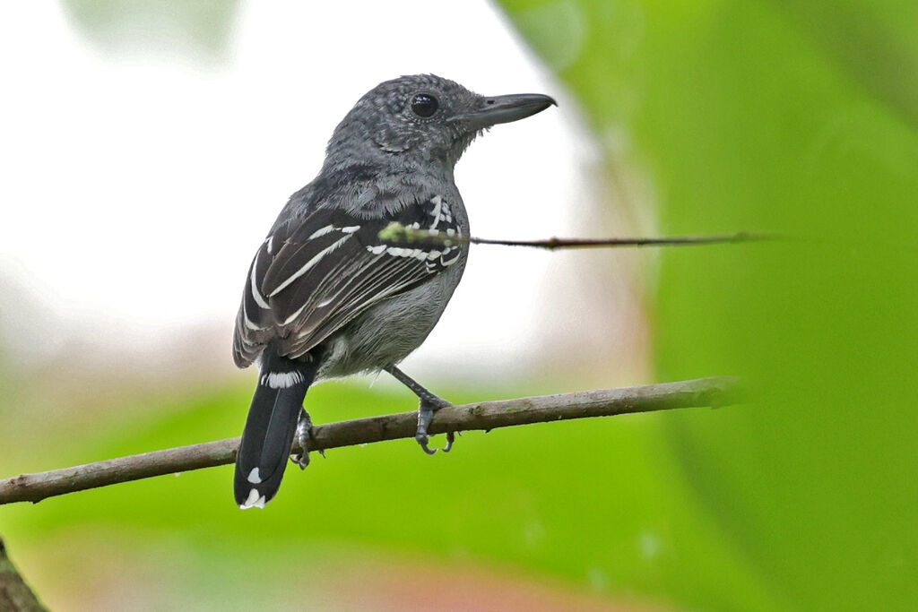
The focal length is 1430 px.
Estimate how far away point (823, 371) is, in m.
0.146
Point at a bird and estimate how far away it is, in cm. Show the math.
Pixel: (358, 262)
Edge pixels: (237, 504), (454, 81)
Size in the image = sqrt((454 - 237)^2 + (504 - 81)^2) = 475 px
Actual size ≈ 11.8 cm
Distance from the camera = focal length * actual size / size in the image = 1430 * 11.8 / 475 = 35.5 cm
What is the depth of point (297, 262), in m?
0.349
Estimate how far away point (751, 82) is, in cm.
15.2
